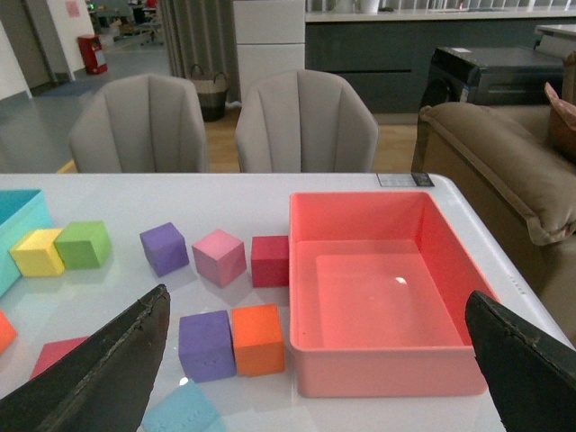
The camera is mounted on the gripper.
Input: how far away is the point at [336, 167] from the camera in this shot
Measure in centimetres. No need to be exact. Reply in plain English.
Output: The point at [336, 167] has a depth from the camera of 122 centimetres.
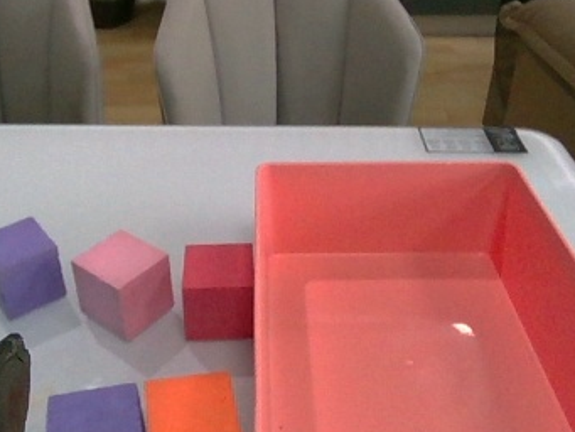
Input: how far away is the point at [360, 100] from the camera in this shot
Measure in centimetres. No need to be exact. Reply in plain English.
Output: The point at [360, 100] has a depth from the camera of 118 centimetres.
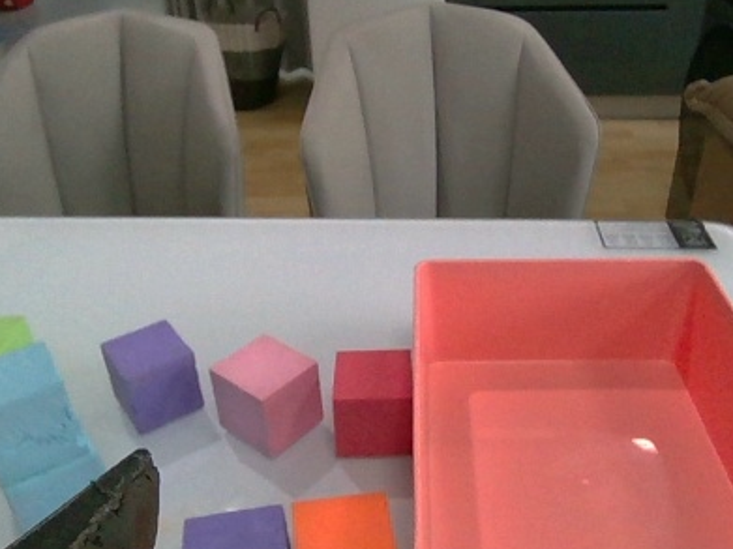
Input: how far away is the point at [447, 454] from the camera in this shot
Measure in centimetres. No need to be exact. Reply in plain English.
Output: The point at [447, 454] has a depth from the camera of 57 centimetres.
